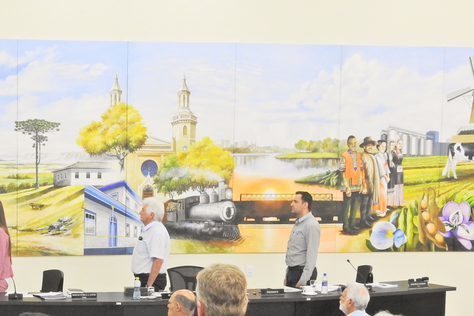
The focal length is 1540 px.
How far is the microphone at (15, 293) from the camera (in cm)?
1475.7
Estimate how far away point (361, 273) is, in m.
15.58
